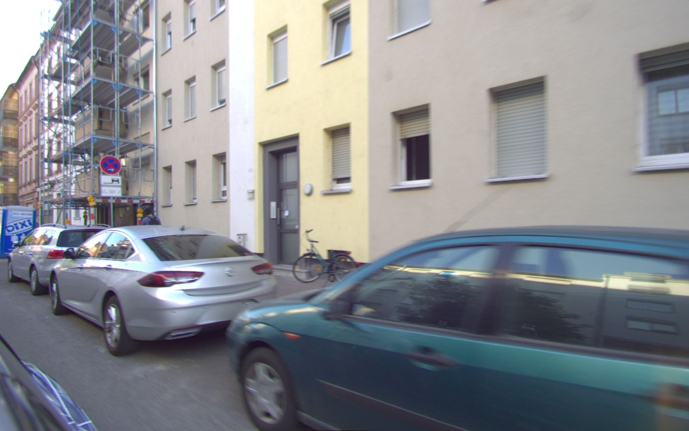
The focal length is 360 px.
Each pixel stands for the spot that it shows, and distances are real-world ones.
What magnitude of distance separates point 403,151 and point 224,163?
6361mm

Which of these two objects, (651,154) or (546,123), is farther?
(546,123)

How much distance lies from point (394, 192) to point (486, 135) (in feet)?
6.02

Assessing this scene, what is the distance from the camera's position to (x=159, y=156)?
13534 millimetres

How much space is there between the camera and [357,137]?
7262mm

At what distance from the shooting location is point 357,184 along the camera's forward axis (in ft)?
23.8

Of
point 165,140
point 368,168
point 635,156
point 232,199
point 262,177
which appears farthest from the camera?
point 165,140

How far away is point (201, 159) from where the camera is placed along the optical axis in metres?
11.4

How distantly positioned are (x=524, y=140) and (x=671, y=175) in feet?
5.84

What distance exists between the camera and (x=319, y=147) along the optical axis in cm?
795

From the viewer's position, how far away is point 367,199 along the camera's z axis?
7126 mm

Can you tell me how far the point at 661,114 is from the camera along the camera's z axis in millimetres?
4688

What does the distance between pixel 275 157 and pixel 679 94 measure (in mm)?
7886

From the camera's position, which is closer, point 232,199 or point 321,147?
point 321,147

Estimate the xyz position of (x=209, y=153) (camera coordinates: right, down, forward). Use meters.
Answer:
(-4.04, -1.85, 11.14)

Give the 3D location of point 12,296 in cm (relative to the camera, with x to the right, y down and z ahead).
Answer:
(-685, 168, 751)

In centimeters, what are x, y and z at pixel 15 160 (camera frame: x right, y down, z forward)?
(-3278, -534, 3624)

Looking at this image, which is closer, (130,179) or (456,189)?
(456,189)

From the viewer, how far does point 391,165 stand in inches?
266

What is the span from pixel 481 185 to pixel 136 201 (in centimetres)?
1484

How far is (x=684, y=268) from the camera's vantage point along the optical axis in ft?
4.27

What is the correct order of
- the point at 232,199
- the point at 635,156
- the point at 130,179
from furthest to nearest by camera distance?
the point at 130,179, the point at 232,199, the point at 635,156

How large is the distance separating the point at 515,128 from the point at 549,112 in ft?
1.62
